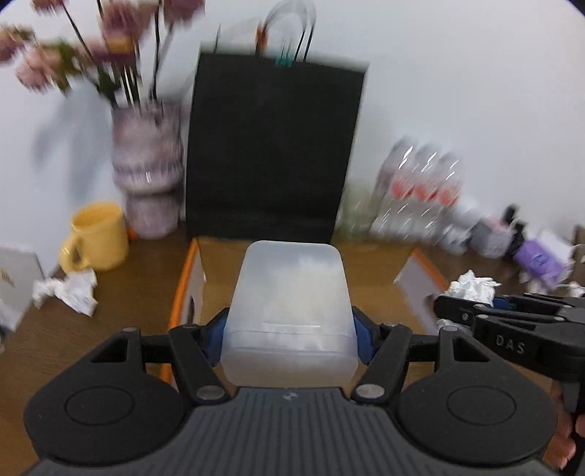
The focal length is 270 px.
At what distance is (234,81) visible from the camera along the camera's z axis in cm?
34.1

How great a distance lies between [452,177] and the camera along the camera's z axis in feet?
1.683

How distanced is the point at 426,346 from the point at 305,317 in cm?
5.8

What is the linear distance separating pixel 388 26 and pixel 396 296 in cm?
50.4

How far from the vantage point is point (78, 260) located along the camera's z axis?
1.106ft

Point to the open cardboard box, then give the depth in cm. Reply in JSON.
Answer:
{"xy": [421, 282], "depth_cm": 38.0}

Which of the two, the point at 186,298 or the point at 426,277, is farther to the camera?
the point at 426,277

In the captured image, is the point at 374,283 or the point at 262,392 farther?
the point at 374,283

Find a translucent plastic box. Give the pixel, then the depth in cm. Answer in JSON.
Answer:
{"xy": [291, 315], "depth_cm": 12.7}

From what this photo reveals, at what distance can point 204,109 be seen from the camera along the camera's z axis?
353 millimetres

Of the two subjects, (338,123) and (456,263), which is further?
(456,263)

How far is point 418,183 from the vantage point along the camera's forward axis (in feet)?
1.668

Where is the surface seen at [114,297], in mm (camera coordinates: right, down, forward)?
(-251, 73, 326)

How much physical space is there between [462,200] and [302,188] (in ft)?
1.314

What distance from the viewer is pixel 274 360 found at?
0.112 m

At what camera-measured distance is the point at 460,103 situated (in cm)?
46.3

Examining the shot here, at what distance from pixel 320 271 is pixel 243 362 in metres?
0.068

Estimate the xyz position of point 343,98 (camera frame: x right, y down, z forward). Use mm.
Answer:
(78, -217, 359)

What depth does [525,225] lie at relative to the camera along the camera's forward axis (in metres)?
0.557
